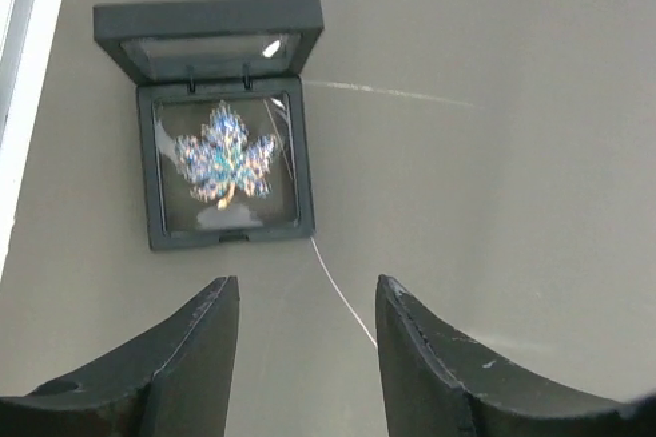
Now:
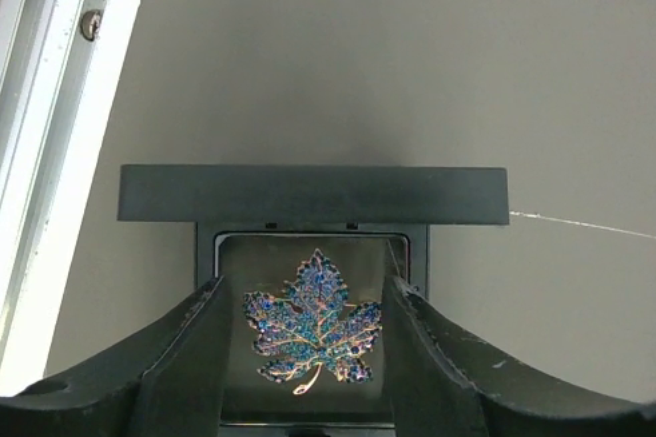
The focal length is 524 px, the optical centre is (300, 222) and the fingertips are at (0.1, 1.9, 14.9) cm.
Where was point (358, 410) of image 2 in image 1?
[266, 217]
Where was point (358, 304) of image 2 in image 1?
[255, 138]
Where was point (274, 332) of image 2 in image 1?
[198, 163]
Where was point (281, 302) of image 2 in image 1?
[201, 141]
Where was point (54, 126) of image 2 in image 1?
[7, 42]
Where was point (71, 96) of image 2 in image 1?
[21, 19]
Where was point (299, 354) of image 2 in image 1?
[218, 178]
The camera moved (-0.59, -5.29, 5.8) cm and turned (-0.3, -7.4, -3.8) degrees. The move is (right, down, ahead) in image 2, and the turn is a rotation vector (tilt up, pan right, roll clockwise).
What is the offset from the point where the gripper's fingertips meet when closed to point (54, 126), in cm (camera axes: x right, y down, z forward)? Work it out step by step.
In image 1: (7, 42)
Lens distortion: small
With the camera's turn undone = (7, 42) rotated by (0.3, 7.4, 3.8) degrees = (101, 34)
Disparity in y = 34 - 126 = -92 px
Pixels from centre = 34 - 222 = -188 px
Depth = (focal length * move down - pixels from centre * move ahead) / disparity = (524 * (-5.29) - (-188) * 5.8) / (-92) = (-2771.96 - (-1090.4)) / (-92) = -1681.56 / (-92) = 18.3 cm
Right of the camera = (x - centre x) * depth / focal length = (54 - 300) * 18.3 / 524 = -8.6 cm
Down from the camera = (y - centre y) * depth / focal length = (126 - 222) * 18.3 / 524 = -3.4 cm
Offset = (right, down, depth) - fingertips = (-8.6, -3.4, 18.3) - (0.1, 1.9, 14.9) = (-8.7, -5.3, 3.4) cm
Is that point where the fingertips would close? no
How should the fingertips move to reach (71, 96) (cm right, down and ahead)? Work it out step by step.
In image 1: (21, 19)
Lens distortion: small
With the camera's turn undone = (21, 19) rotated by (0.3, 7.4, 3.8) degrees = (115, 12)
Disparity in y = 12 - 96 = -84 px
Pixels from centre = 12 - 222 = -210 px
Depth = (focal length * move down - pixels from centre * move ahead) / disparity = (524 * (-5.29) - (-210) * 5.8) / (-84) = (-2771.96 - (-1218)) / (-84) = -1553.96 / (-84) = 18.5 cm
Right of the camera = (x - centre x) * depth / focal length = (71 - 300) * 18.5 / 524 = -8.1 cm
Down from the camera = (y - centre y) * depth / focal length = (96 - 222) * 18.5 / 524 = -4.4 cm
Offset = (right, down, depth) - fingertips = (-8.1, -4.4, 18.5) - (0.1, 1.9, 14.9) = (-8.2, -6.3, 3.6) cm
Is that point where the fingertips would close? no
